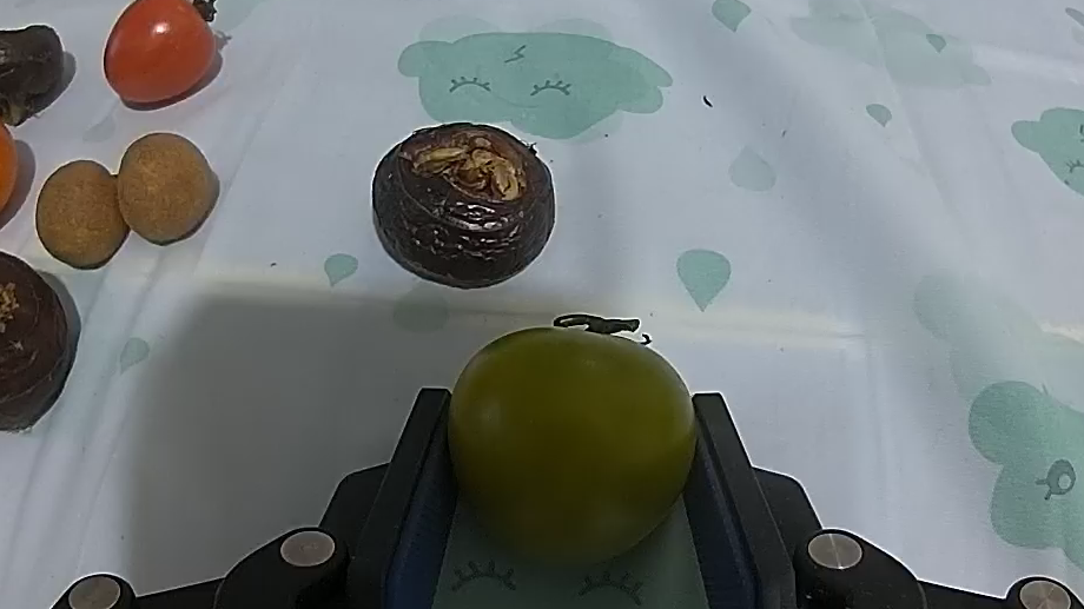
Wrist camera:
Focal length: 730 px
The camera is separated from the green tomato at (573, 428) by ten centimetres.
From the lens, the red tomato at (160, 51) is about seventeen centimetres away.
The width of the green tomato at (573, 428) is four centimetres.
